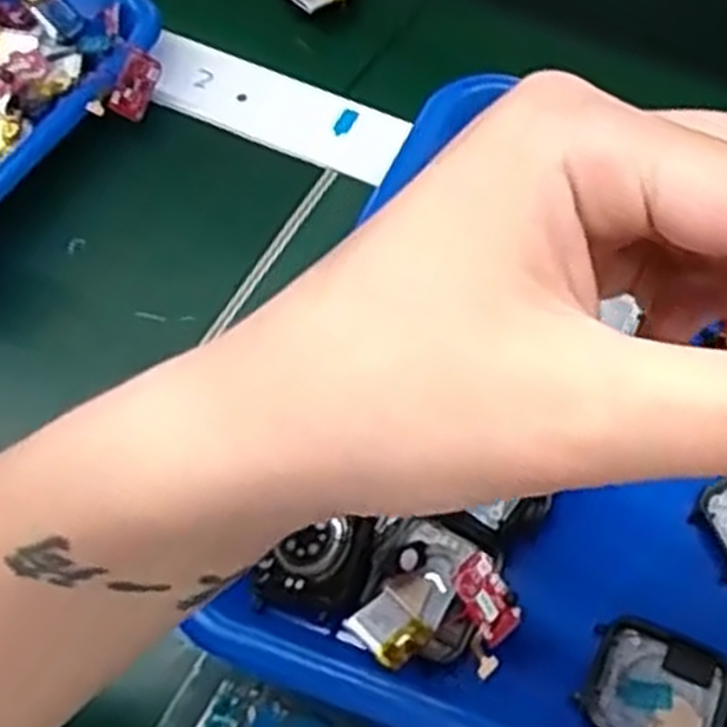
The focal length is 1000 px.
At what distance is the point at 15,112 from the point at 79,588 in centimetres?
29.7

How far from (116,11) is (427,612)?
30.1 centimetres

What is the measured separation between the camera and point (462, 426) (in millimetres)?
146

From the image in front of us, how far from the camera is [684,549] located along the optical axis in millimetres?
328

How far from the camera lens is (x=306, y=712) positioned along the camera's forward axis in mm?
335

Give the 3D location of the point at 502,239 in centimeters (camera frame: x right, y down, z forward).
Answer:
(2.1, -1.9, 15.0)

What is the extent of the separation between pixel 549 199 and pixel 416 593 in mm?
206

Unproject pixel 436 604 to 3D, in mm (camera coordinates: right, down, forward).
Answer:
(25, 76, 328)

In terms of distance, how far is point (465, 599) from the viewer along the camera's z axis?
0.324 m

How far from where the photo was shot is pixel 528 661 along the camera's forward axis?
0.320 meters

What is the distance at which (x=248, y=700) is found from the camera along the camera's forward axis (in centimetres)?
34.2

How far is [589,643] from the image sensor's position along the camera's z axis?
12.49 inches

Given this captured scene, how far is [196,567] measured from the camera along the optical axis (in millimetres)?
203

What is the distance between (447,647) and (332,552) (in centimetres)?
4.7

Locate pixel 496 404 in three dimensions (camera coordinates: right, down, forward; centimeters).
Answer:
(2.0, 0.6, 14.3)

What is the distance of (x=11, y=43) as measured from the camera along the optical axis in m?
0.443

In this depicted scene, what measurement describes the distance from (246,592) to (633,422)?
219 millimetres
